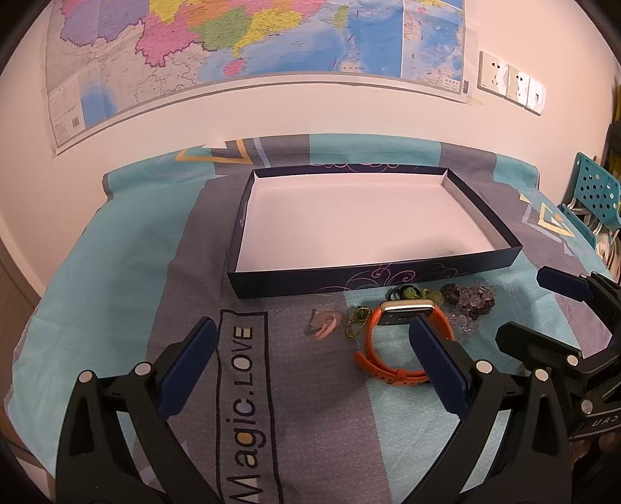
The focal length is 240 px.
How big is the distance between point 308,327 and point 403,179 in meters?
0.26

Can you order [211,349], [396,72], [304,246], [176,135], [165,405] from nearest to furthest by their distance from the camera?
1. [165,405]
2. [211,349]
3. [304,246]
4. [396,72]
5. [176,135]

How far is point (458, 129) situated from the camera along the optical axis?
0.37 meters

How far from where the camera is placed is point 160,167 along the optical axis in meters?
0.35

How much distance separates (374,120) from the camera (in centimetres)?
36.4

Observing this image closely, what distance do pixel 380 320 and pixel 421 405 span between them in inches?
2.80

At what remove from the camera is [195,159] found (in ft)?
1.18

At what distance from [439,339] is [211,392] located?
0.463 feet

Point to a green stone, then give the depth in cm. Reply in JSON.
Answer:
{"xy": [357, 322], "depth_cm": 17.3}

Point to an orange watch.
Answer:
[379,349]

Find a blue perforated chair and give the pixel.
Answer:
[594, 190]

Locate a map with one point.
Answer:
(233,47)

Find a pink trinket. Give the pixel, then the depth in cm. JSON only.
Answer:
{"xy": [326, 324], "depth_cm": 17.3}

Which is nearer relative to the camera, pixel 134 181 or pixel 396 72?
pixel 396 72

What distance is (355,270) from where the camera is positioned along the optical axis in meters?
0.17

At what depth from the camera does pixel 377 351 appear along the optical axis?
0.509ft

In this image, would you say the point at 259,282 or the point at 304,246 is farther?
the point at 304,246

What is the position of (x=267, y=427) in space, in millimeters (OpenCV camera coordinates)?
(-28, 109, 115)

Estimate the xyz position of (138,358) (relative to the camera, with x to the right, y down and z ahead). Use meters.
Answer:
(-0.140, 0.087, 0.140)

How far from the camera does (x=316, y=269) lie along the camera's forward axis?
0.564 feet

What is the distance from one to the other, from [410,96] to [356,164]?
19.3 centimetres

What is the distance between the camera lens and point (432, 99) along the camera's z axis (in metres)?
0.33
